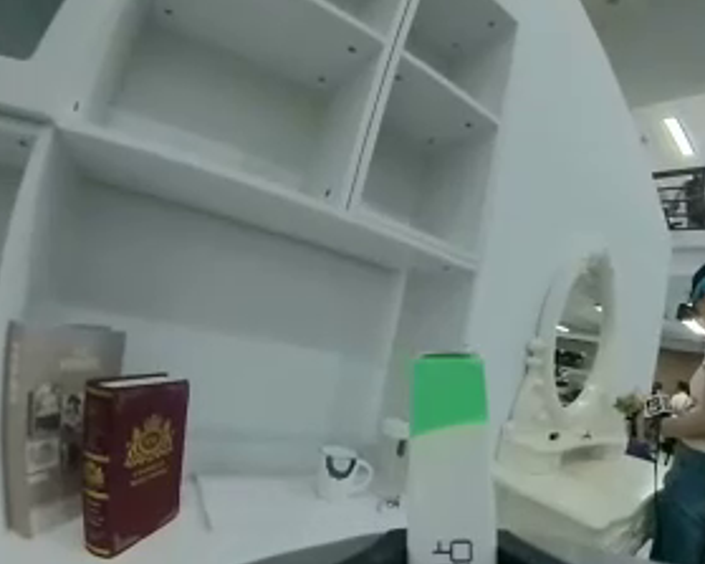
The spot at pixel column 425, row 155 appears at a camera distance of 96.8 cm.
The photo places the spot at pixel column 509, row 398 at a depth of 117.3 cm.
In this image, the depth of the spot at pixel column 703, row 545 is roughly 67.7 cm.
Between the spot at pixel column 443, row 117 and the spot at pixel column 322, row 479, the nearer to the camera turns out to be the spot at pixel column 322, row 479.
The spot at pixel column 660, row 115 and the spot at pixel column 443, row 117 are 587.4 cm apart.
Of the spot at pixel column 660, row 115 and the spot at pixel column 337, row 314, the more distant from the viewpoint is the spot at pixel column 660, row 115.
